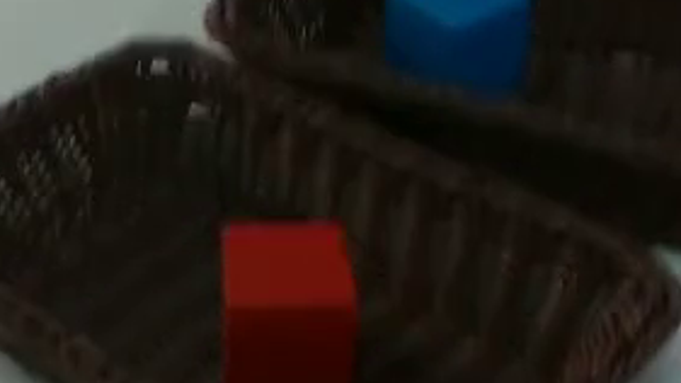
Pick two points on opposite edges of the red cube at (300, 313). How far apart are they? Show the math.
True size ≈ 4.9 cm
Edges: (224, 313), (357, 313)
Size in the image = 357 - 224 = 133 px
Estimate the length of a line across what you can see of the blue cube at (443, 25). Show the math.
True size ≈ 6.7 cm
Edges: (386, 25), (529, 25)
Size in the image = 529 - 386 = 143 px
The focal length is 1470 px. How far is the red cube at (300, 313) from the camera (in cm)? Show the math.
Distance from the camera = focal length × true size / size in the image = 1470 × 4.9 / 133 = 54.2 cm
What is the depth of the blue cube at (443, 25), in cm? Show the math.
Distance from the camera = focal length × true size / size in the image = 1470 × 6.7 / 143 = 68.9 cm
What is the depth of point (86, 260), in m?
0.643
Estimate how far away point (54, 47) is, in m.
0.808
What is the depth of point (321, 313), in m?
0.544
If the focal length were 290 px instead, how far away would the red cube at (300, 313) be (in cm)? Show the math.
Distance from the camera = focal length × true size / size in the image = 290 × 4.9 / 133 = 10.7 cm
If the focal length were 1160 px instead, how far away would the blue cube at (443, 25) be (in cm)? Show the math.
Distance from the camera = focal length × true size / size in the image = 1160 × 6.7 / 143 = 54.3 cm
